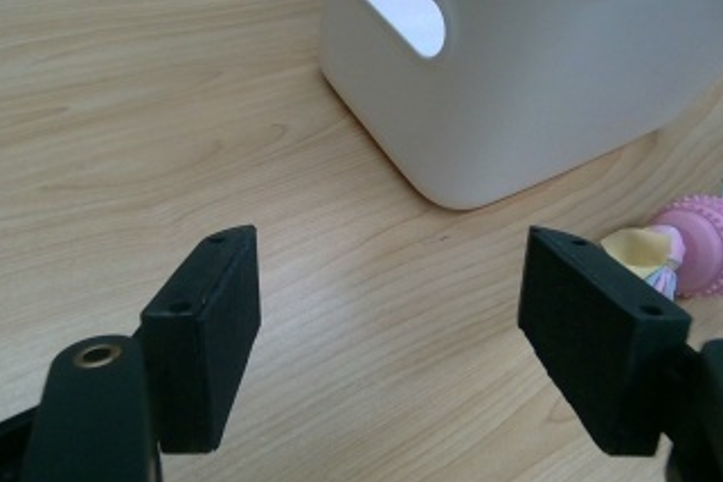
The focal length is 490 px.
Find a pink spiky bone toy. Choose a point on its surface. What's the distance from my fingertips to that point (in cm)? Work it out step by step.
Where the fingertips would meet: at (386, 267), depth ≈ 11.4 cm
Pink spiky bone toy: at (701, 251), depth ≈ 24.9 cm
Ahead = object depth - fingertip depth = 24.9 - 11.4 = 13.5 cm
Right of the fingertips ≈ 17.3 cm
Down from the fingertips ≈ 0.1 cm
Total distance = √(ahead² + right² + down²) = √(13.5² + 17.3² + 0.1²) = 21.9 cm
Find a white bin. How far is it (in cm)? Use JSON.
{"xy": [505, 68], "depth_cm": 20.1}
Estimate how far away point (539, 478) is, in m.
0.216
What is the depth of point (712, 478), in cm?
6.1
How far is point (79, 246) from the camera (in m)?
0.241
